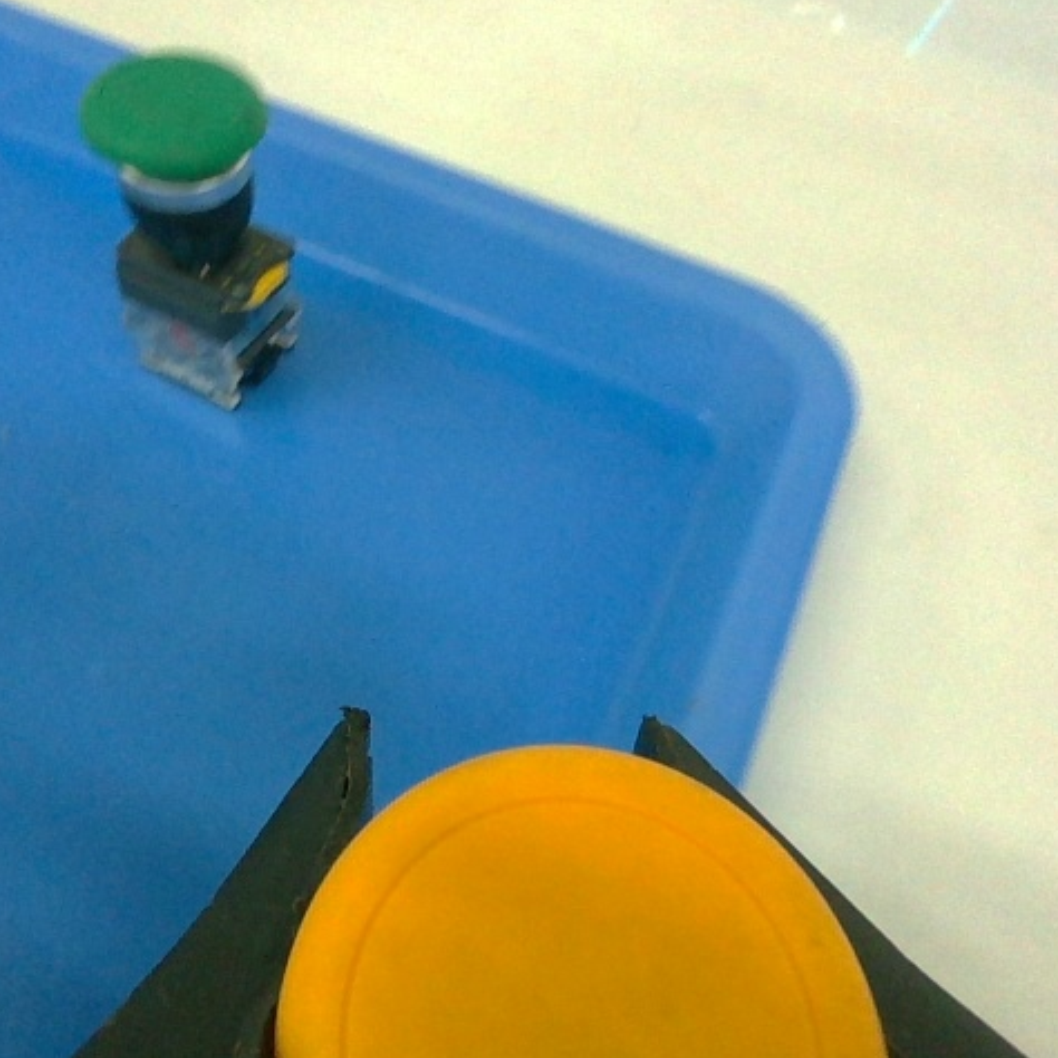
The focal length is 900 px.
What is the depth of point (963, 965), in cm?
17.6
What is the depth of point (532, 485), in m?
0.230
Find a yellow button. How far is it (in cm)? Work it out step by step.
Pixel: (561, 905)
Edges: (311, 905), (824, 905)
Apparent span = 824 − 311 = 513 px
Physical span ≈ 3.7 cm
Distance = focal length × physical span / apparent span = 900 × 3.7 / 513 = 6.5 cm
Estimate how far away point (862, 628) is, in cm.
21.6
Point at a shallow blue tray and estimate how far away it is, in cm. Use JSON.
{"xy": [41, 614], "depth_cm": 20.2}
